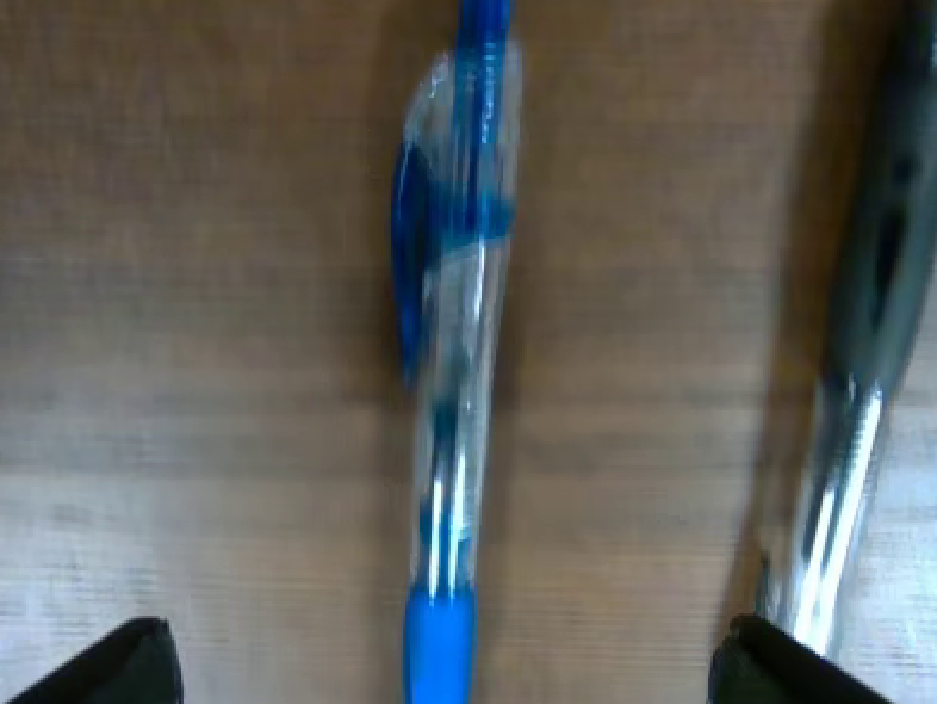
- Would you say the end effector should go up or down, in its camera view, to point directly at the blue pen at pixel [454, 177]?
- Up.
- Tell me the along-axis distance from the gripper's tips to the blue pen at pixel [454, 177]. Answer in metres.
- About 0.029m.
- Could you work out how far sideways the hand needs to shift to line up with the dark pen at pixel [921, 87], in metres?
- Right by 0.056m.
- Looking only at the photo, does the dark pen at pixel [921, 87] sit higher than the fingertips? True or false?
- True.
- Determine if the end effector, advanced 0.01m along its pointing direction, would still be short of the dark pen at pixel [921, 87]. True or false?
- True.
